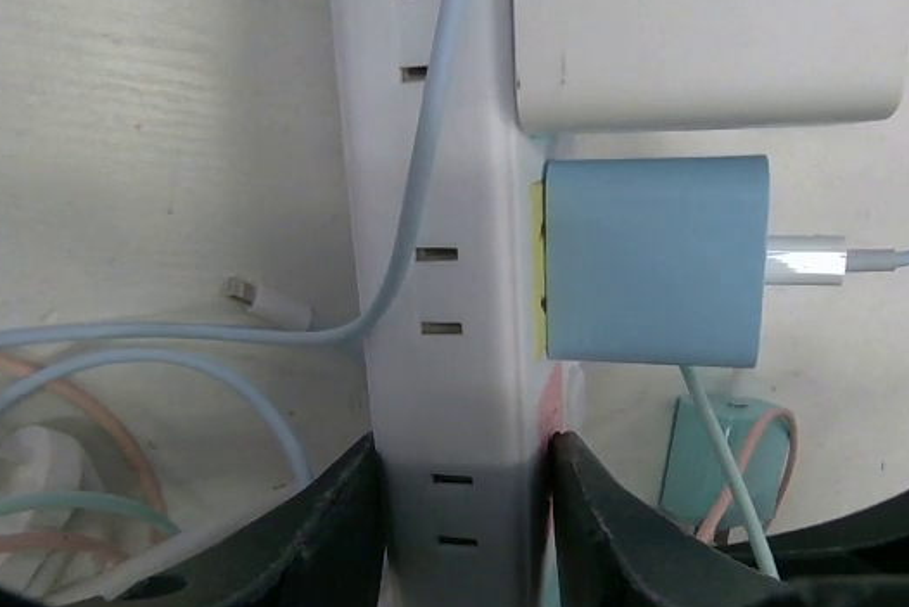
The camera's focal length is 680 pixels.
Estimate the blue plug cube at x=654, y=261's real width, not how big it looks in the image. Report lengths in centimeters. About 3.9 cm
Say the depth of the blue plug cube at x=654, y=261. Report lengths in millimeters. About 123 mm
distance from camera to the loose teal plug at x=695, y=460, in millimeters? About 242 mm
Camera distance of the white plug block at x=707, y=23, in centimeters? About 10.2 cm
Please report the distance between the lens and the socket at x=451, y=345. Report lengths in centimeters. About 12.1 cm
